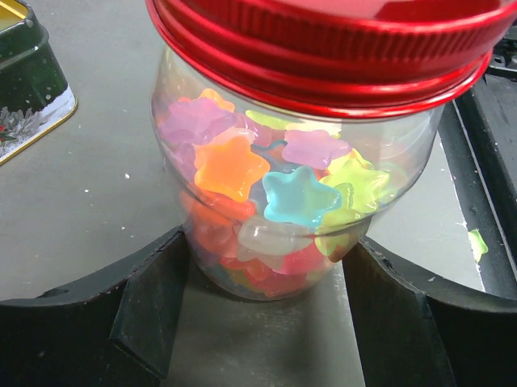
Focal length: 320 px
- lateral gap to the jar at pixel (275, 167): 0.3 centimeters to the right
